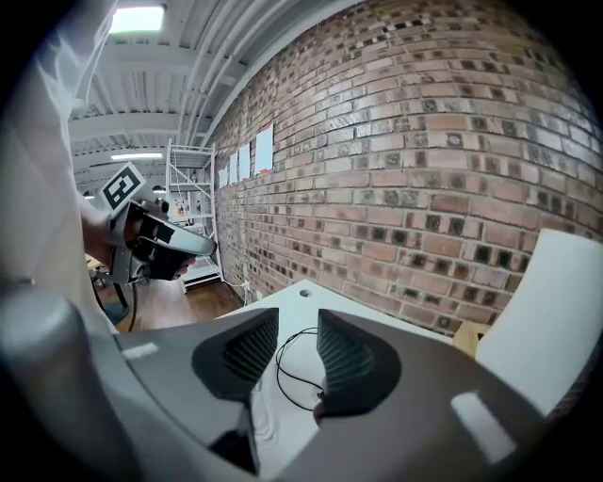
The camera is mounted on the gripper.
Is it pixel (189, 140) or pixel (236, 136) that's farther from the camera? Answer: In this photo, of pixel (189, 140) and pixel (236, 136), the more distant one is pixel (189, 140).
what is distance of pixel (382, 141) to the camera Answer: The depth at pixel (382, 141) is 37.5 cm.
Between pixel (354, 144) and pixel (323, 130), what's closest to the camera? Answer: In the depth comparison of pixel (354, 144) and pixel (323, 130), the closer one is pixel (354, 144).
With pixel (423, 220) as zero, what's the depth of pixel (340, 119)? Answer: The depth of pixel (340, 119) exceeds that of pixel (423, 220) by 11.4 cm.
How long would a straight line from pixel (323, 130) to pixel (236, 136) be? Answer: Taking depth into account, pixel (323, 130) and pixel (236, 136) are 104.4 cm apart.
